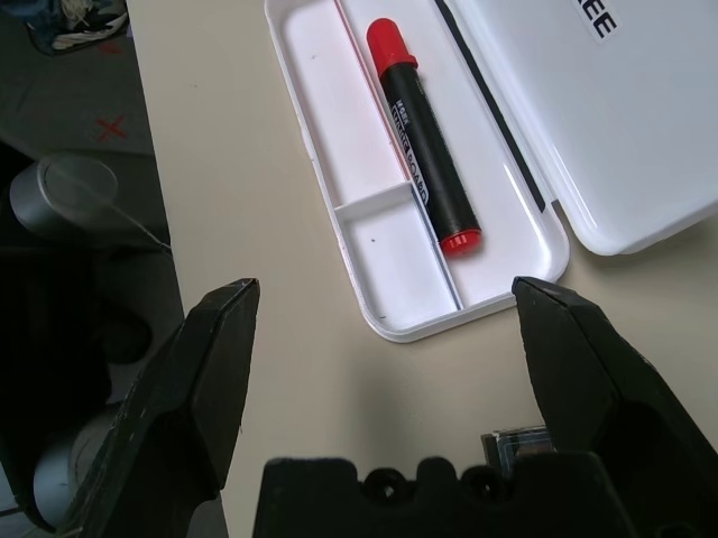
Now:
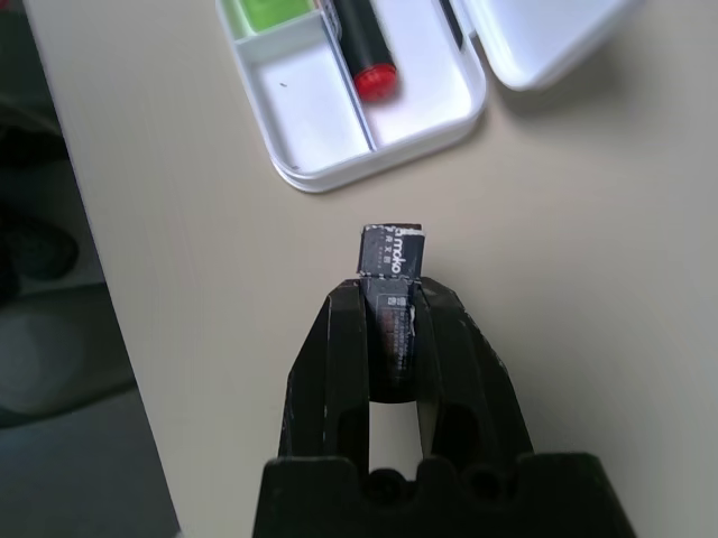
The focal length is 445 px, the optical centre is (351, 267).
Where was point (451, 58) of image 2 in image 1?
[532, 217]
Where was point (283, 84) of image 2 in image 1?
[373, 240]
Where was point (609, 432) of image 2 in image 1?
out of view
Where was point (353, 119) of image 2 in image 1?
[439, 274]
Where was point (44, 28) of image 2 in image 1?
[171, 190]
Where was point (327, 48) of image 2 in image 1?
[413, 208]
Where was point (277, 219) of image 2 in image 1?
[365, 366]
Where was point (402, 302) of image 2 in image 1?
hidden
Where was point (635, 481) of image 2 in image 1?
out of view
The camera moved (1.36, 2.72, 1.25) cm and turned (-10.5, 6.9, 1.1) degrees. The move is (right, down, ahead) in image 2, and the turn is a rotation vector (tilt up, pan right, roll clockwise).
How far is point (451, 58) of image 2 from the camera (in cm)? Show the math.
Match in image 1: (532, 217)
Lens distortion: small
Corrected for the turn = (532, 217) rotated by (10.5, -6.9, -1.1) degrees = (476, 132)
Disparity in y = 132 - 58 = 74 px
Pixels from centre = 132 - 267 = -135 px
Depth = (focal length · move down - pixels from centre · move ahead) / disparity = (445 · 2.72 - (-135) · 1.25) / 74 = (1210.4 - (-168.75)) / 74 = 1379.15 / 74 = 18.6 cm
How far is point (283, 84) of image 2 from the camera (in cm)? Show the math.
Match in image 1: (373, 240)
Lens distortion: small
Corrected for the turn = (373, 240) rotated by (10.5, -6.9, -1.1) degrees = (318, 156)
Disparity in y = 156 - 84 = 72 px
Pixels from centre = 156 - 267 = -111 px
Depth = (focal length · move down - pixels from centre · move ahead) / disparity = (445 · 2.72 - (-111) · 1.25) / 72 = (1210.4 - (-138.75)) / 72 = 1349.15 / 72 = 18.7 cm
